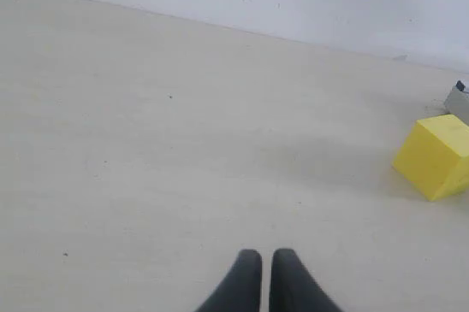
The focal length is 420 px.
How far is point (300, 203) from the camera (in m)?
0.369
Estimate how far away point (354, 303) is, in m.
0.300
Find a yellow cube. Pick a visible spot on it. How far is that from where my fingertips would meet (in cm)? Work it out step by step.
Where the fingertips would meet: pixel (278, 294), depth ≈ 12.0 cm
Yellow cube: pixel (444, 156), depth ≈ 40.2 cm
Forward = object depth − fingertip depth = 40.2 − 12.0 = 28.2 cm
Right of the fingertips ≈ 16.2 cm
Down from the fingertips ≈ -5.7 cm
Straight-line distance = √(forward² + right² + down²) = √(28.2² + 16.2² + (-5.7)²) = 33.0 cm
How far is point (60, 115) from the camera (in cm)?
38.3
